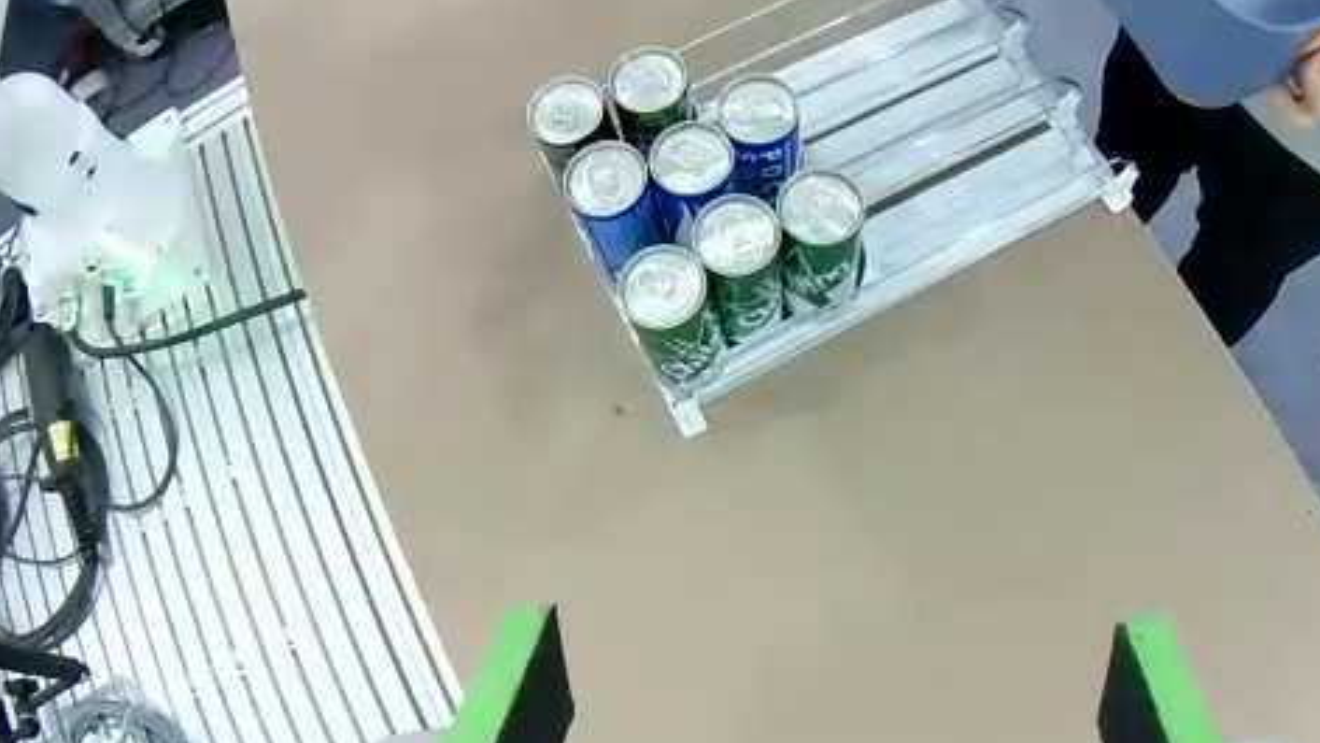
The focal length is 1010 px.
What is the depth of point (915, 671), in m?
0.640
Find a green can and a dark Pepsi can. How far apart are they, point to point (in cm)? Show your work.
Green can: pixel (735, 231), depth ≈ 58.1 cm
Dark Pepsi can: pixel (603, 183), depth ≈ 59.2 cm
Offset across the image ≈ 8.7 cm
Depth offset = 59.2 − 58.1 = 1.1 cm
Total distance = √(offset across the image² + depth offset²) = √(8.7² + 1.1²) = 8.8 cm
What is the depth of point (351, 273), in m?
0.731
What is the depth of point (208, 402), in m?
0.837
